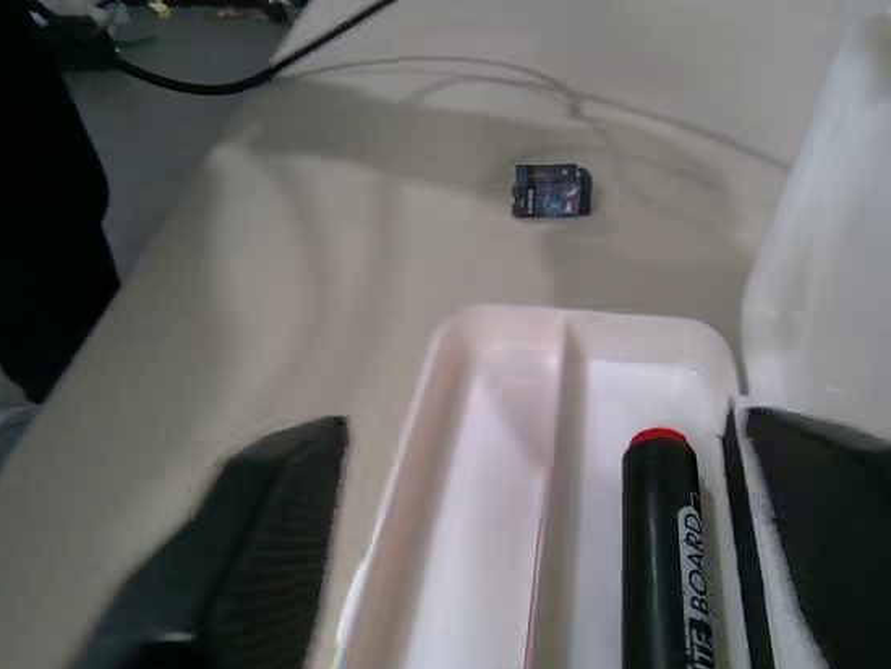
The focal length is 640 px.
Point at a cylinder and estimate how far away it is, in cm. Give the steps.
Pixel: (661, 600)
Endpoints: (622, 606), (711, 602)
Size in the image = √((711 − 622)² + (606 − 602)²) = 89 px
Actual size ≈ 1.8 cm
Distance from the camera = focal length × actual size ÷ size in the image = 640 × 1.8 ÷ 89 = 12.9 cm
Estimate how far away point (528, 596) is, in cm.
14.0
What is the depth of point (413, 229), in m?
0.23
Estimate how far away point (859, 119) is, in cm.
13.3
